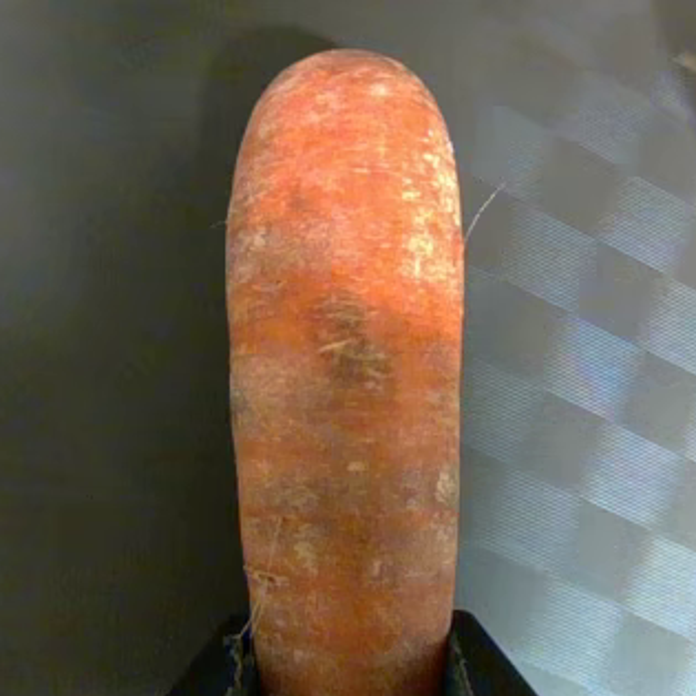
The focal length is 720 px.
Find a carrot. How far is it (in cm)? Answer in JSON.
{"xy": [343, 211], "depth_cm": 7.5}
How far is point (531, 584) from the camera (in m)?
0.105
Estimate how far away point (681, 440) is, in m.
0.110
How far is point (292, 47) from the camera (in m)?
0.106
